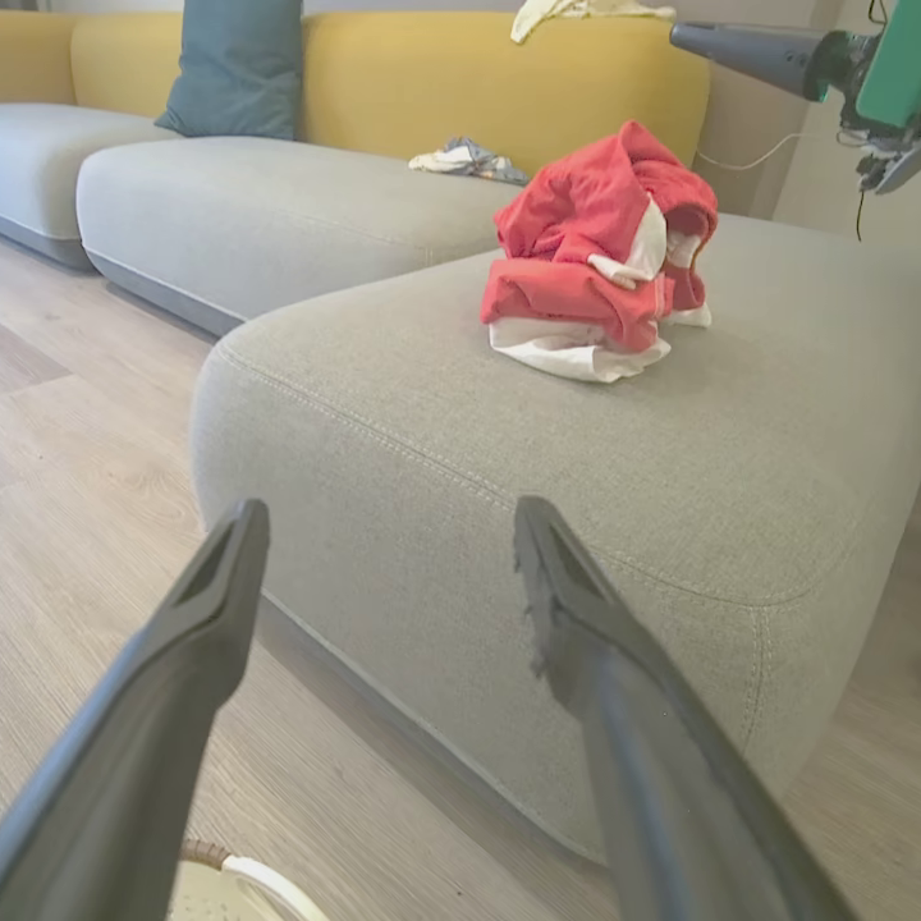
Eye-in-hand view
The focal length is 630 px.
[request] Which side of the image would the garment at x=461, y=157 move toward on its way to the clothing, the left or the right? Return JSON.
[reply] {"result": "right"}
[request] The clothing is the target. Does the yellow cushion at x=421, y=78 need to go farther from the camera or closer to it to reach it? Answer with one word. Return JSON.
[reply] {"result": "closer"}
[request] Which way, left or right, should the yellow cushion at x=421, y=78 be dragged across the image to reach the blue cushion at x=234, y=97? Return JSON.
[reply] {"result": "left"}
